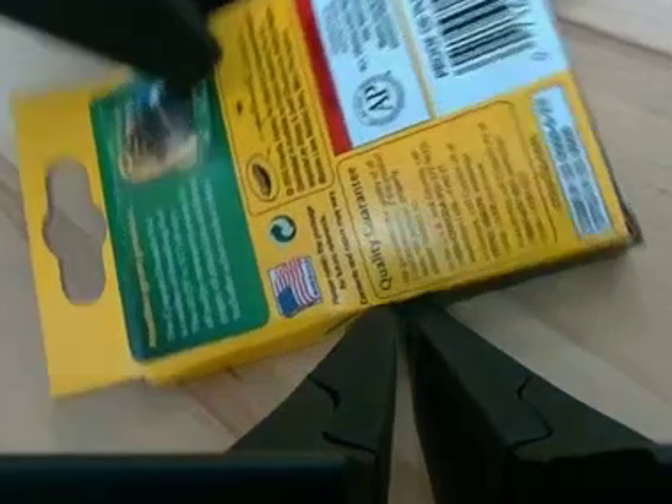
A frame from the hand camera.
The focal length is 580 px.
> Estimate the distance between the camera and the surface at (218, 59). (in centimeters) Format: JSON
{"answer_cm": 11.8}
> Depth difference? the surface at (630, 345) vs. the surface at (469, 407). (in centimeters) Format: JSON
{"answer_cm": 2.7}
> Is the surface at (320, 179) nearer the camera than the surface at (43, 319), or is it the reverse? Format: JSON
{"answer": "surface at (320, 179)"}
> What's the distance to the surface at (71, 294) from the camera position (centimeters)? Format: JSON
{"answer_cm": 13.0}
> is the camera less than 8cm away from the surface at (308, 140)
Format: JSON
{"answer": false}
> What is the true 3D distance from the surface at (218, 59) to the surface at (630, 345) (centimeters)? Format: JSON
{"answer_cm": 9.5}
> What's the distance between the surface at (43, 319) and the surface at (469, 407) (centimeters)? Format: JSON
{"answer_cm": 10.3}
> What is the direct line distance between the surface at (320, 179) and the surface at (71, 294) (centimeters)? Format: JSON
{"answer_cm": 6.3}
